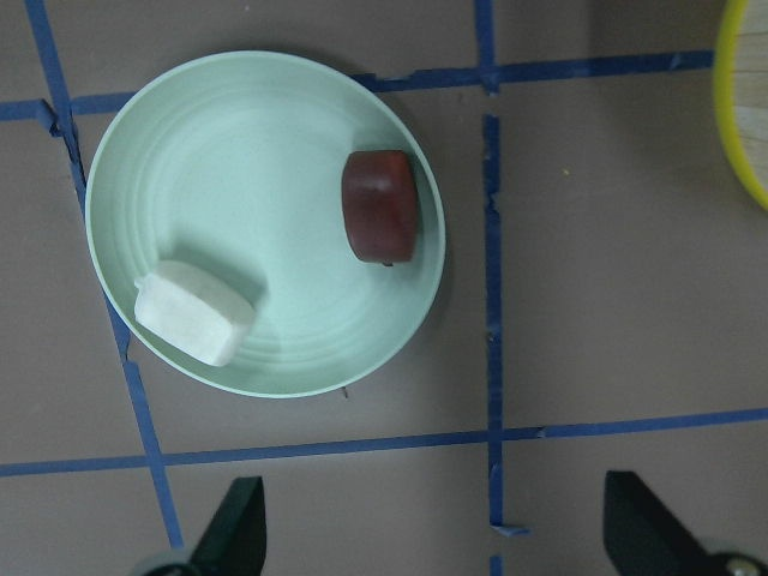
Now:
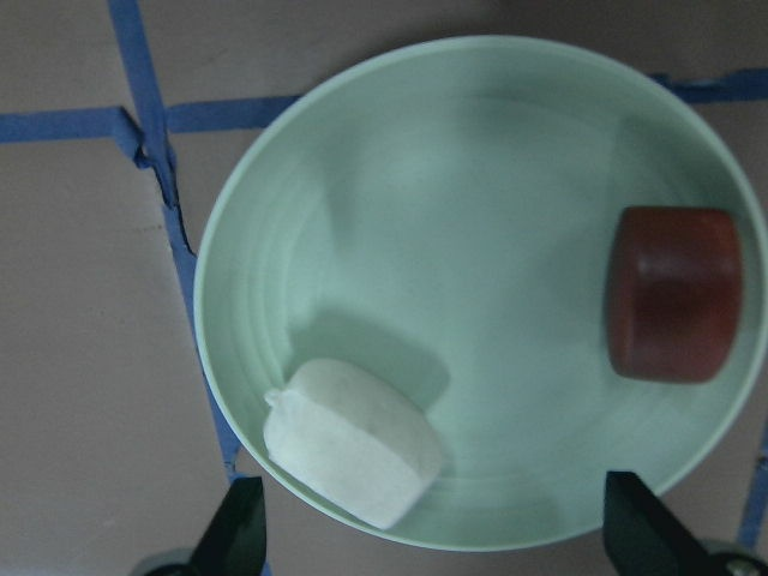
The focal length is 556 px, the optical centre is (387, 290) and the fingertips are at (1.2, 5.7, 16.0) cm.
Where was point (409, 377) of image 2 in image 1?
[240, 277]
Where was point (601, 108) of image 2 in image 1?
[331, 93]
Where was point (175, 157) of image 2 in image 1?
[78, 130]
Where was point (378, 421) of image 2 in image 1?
[205, 292]
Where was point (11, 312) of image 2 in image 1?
out of view
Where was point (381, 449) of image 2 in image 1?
[205, 307]
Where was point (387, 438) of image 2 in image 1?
[209, 301]
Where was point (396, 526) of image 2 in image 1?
[223, 363]
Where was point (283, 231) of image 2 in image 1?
[146, 176]
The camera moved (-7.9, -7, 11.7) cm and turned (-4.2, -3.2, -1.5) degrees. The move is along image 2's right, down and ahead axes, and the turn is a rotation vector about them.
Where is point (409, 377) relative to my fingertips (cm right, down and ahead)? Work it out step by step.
In image 1: (240, 277)
Lens distortion: small
Corrected for the turn = (240, 277) rotated by (4.2, 3.2, 1.5) degrees = (273, 233)
Disparity in y = 233 - 377 = -144 px
Pixels from centre = 233 - 290 = -57 px
Depth = (focal length × move down - pixels from centre × move ahead) / disparity = (556 × (-7) - (-57) × 11.7) / (-144) = (-3892 - (-666.9)) / (-144) = -3225.1 / (-144) = 22.4 cm
Right of the camera = (x - centre x) × depth / focal length = (409 - 387) × 22.4 / 556 = 0.9 cm
Down from the camera = (y - centre y) × depth / focal length = (377 - 290) × 22.4 / 556 = 3.5 cm
Offset = (right, down, depth) - fingertips = (0.9, 3.5, 22.4) - (1.2, 5.7, 16.0) = (-0.3, -2.2, 6.4) cm
Between the fingers? no
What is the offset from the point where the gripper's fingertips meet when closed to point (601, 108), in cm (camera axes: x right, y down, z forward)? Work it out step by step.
In image 1: (331, 93)
Lens distortion: small
Corrected for the turn = (331, 93) rotated by (4.2, 3.2, 1.5) degrees = (367, 46)
Disparity in x = 367 - 601 = -234 px
Pixels from centre = 367 - 387 = -20 px
Depth = (focal length × move right - pixels from centre × move ahead) / disparity = (556 × (-7.9) - (-20) × 11.7) / (-234) = (-4392.4 - (-234)) / (-234) = -4158.4 / (-234) = 17.8 cm
Right of the camera = (x - centre x) × depth / focal length = (601 - 387) × 17.8 / 556 = 6.9 cm
Down from the camera = (y - centre y) × depth / focal length = (108 - 290) × 17.8 / 556 = -5.8 cm
Offset = (right, down, depth) - fingertips = (6.9, -5.8, 17.8) - (1.2, 5.7, 16.0) = (5.7, -11.5, 1.8) cm
Between the fingers? no
